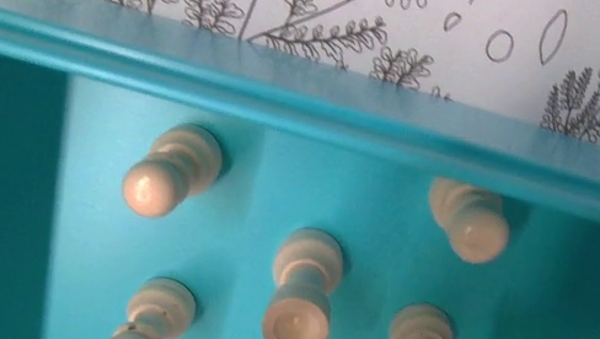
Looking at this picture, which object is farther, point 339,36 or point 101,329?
point 101,329

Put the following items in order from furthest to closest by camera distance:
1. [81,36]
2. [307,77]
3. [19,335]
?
[19,335]
[307,77]
[81,36]

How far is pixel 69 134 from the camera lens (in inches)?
5.09

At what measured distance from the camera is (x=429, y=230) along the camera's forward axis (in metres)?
0.125

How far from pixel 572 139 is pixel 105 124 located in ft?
0.349

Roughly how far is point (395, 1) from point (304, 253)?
5.9cm

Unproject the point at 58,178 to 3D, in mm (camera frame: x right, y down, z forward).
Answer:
(-59, 2, 133)

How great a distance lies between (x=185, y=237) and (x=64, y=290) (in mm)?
38

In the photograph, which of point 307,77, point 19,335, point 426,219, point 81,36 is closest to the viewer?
point 81,36

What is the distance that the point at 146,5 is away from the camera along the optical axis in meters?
0.121

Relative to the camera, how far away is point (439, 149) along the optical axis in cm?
6.6

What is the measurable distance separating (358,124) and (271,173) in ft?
0.198

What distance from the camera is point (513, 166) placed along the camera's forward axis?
0.067 meters

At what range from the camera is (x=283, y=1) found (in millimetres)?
117

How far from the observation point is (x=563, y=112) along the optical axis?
0.378ft

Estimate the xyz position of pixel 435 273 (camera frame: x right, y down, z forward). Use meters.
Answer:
(0.034, 0.026, 0.128)

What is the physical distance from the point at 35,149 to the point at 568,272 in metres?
0.133

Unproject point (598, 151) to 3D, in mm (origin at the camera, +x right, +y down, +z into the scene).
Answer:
(63, -4, 107)

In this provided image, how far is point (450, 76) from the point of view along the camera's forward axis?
0.382 feet

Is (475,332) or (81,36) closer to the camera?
(81,36)

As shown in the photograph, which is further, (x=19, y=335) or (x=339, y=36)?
(x=19, y=335)

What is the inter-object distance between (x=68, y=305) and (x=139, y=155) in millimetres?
48

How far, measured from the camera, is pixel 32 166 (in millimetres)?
133
